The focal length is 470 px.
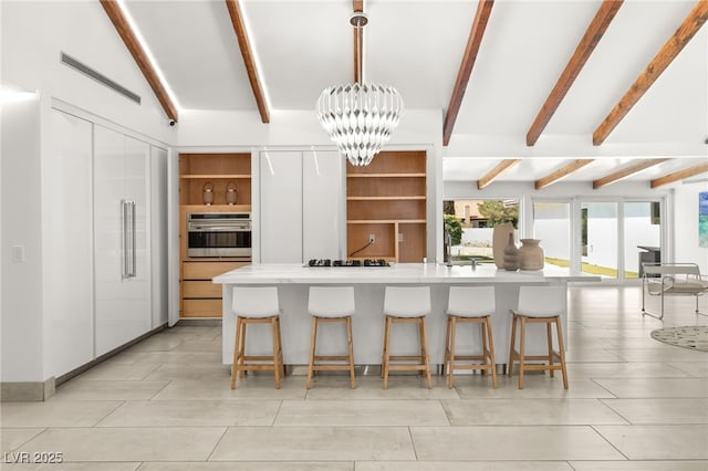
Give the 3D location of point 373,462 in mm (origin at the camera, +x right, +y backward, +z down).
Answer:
(106, -2605, 1248)

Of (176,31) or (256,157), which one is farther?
(256,157)

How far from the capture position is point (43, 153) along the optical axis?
3641mm

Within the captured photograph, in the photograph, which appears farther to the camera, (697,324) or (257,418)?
(697,324)

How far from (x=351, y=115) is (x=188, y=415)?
2.51 meters

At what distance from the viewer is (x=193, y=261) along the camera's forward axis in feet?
21.1

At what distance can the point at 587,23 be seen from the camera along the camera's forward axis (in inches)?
194

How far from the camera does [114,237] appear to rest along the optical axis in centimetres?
479

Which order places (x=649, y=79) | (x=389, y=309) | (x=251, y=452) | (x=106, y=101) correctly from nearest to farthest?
1. (x=251, y=452)
2. (x=389, y=309)
3. (x=106, y=101)
4. (x=649, y=79)

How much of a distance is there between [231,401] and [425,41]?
4.12 m

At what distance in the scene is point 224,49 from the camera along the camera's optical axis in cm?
525

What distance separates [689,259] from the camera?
10414 mm

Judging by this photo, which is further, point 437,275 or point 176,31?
point 176,31

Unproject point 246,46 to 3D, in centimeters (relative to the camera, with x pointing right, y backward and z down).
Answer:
(-113, -498, -198)

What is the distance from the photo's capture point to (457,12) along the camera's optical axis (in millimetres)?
4816

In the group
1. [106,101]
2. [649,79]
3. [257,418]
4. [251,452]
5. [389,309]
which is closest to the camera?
[251,452]

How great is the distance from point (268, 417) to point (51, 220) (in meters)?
2.32

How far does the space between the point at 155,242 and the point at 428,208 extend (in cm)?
354

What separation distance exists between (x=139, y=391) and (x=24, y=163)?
1972mm

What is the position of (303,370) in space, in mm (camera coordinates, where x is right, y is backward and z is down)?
(-458, -4316, 1232)

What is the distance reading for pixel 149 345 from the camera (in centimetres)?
530

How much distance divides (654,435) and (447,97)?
4445 mm

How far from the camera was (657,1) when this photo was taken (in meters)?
4.75
